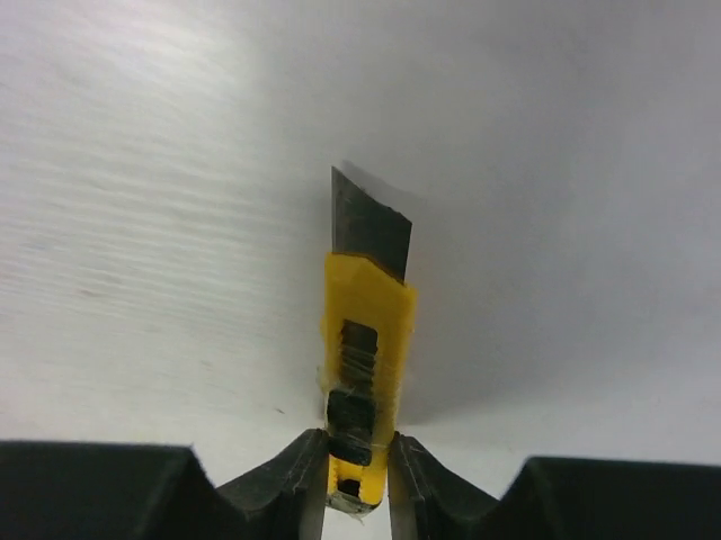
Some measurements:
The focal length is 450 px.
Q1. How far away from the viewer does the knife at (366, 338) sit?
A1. 9.8 cm

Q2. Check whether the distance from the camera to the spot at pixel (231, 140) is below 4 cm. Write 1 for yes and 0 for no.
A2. 0

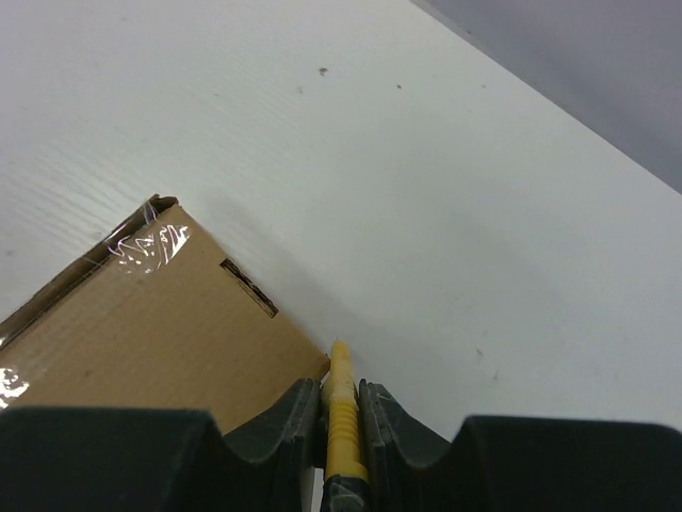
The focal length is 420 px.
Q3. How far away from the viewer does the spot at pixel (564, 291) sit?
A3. 24.5 cm

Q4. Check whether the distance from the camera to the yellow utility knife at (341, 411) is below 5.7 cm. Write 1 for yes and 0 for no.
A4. 0

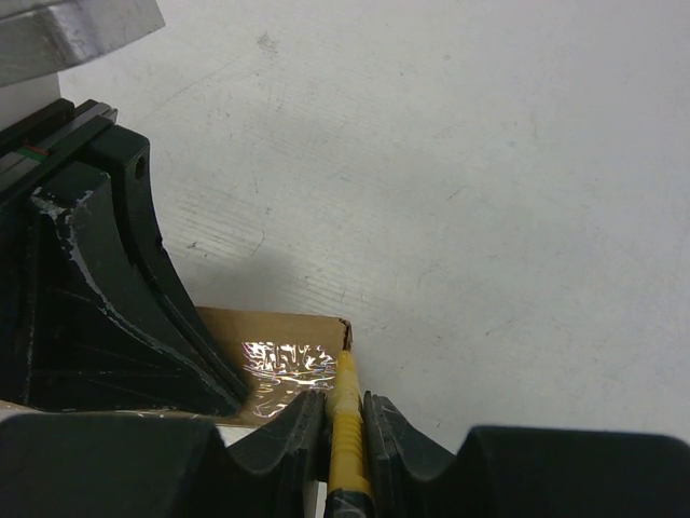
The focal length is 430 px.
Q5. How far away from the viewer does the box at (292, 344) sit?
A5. 24.0 cm

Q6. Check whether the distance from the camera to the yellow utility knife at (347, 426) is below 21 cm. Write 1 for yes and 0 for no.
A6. 1

